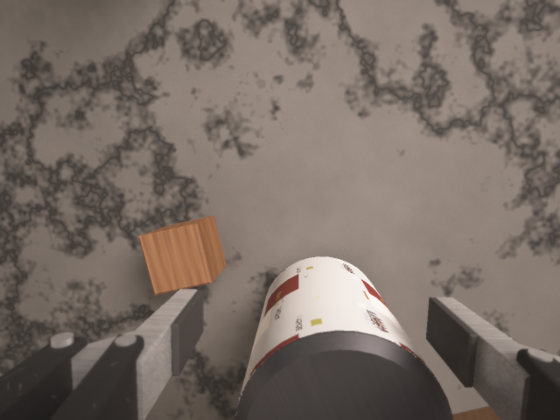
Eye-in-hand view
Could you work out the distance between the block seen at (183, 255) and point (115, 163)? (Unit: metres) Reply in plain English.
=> distance from the block seen at (183, 255) to point (115, 163) is roughly 0.085 metres
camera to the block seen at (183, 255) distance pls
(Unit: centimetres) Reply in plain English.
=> Measured from the camera, the block seen at (183, 255) is 17.9 centimetres away.
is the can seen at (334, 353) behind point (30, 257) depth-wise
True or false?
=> false
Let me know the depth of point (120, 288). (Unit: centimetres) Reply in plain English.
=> The camera sees point (120, 288) at a depth of 22.4 centimetres.
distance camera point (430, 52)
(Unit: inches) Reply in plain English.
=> From the viewpoint of this photo, point (430, 52) is 7.8 inches away.
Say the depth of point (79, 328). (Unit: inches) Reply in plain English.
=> In camera coordinates, point (79, 328) has a depth of 9.0 inches.
